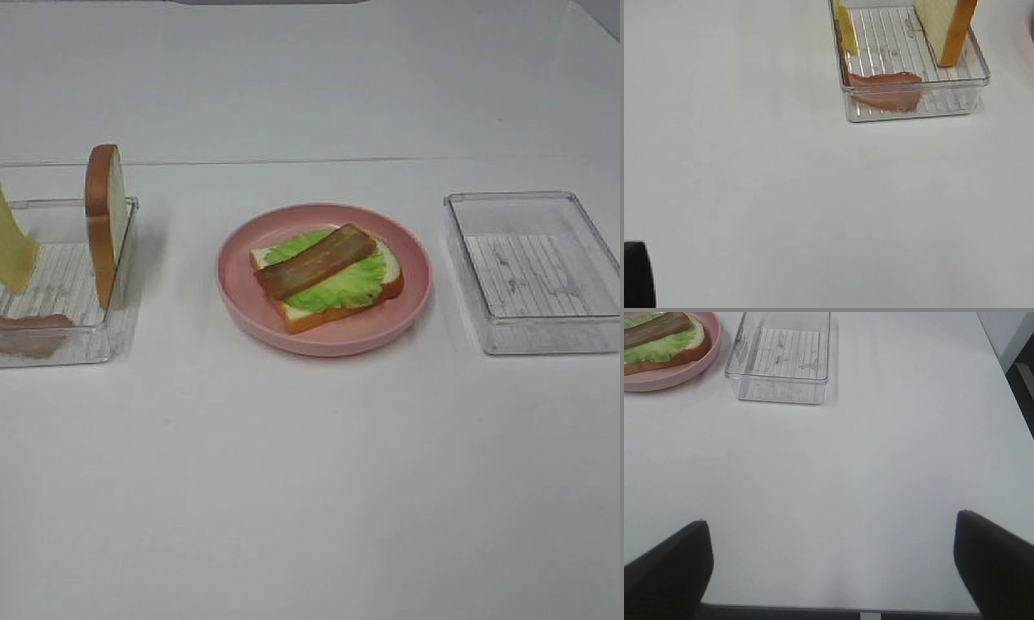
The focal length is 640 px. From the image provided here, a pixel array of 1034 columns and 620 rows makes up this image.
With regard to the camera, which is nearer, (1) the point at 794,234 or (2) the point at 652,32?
(1) the point at 794,234

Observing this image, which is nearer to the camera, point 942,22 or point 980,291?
point 980,291

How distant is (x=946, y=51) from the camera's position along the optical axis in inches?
20.56

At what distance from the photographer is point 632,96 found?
20.41 inches

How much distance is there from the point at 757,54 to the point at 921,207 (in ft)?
0.70

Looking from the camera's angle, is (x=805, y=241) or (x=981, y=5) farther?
(x=981, y=5)

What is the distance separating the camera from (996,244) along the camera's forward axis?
16.78 inches

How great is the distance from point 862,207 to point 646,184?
0.15 metres

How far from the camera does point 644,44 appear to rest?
1.860ft

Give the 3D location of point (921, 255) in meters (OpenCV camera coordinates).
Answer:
(0.061, 0.067, 0.419)

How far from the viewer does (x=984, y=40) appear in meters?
0.59

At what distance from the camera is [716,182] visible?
459 millimetres

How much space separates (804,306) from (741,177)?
4.47 inches

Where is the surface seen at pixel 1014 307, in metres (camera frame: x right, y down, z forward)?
(0.115, 0.095, 0.393)

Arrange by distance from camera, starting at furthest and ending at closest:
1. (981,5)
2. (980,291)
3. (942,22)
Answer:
(981,5), (942,22), (980,291)

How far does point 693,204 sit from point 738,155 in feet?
0.18

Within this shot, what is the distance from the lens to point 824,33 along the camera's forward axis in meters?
0.59

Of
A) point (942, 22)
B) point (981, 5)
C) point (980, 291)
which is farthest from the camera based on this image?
point (981, 5)

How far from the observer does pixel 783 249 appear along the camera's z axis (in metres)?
0.42

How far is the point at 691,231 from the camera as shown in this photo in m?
0.43

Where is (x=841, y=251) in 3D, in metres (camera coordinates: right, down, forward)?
(0.008, 0.064, 0.420)

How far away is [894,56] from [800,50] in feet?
0.27

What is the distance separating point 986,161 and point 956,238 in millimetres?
79
